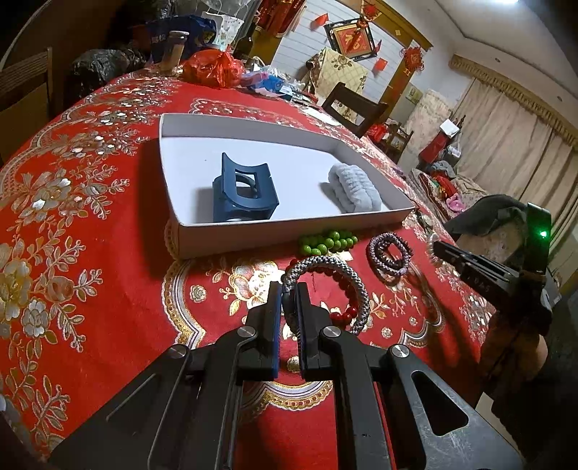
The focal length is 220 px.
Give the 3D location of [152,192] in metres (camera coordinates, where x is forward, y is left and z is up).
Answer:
(0.173, 0.121, 0.040)

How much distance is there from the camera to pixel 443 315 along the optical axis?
21.0cm

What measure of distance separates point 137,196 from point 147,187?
0.016m

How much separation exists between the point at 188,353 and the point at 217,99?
1.837ft

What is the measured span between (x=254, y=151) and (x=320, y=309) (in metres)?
0.261

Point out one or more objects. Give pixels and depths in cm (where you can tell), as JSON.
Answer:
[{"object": "white box", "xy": [253, 231], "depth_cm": 15.3}, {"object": "grey scrunchie", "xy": [356, 186], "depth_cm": 26.4}, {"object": "red bead bracelet", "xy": [343, 316]}, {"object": "grey braided bracelet", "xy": [339, 265]}, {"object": "purple bracelet", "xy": [388, 253]}]

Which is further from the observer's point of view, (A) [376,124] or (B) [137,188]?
(A) [376,124]

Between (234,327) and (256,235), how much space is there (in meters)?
0.066

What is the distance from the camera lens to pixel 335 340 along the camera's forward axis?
72 mm

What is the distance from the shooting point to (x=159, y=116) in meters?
0.290

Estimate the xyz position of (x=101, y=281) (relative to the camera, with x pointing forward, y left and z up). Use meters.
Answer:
(0.104, 0.118, -0.028)

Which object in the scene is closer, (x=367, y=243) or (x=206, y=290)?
(x=206, y=290)

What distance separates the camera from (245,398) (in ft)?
0.316

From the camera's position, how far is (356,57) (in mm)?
2246

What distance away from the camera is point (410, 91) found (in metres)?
2.730

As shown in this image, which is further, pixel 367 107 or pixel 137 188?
pixel 367 107

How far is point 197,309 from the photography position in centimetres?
12.4

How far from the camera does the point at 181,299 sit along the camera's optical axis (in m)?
0.124
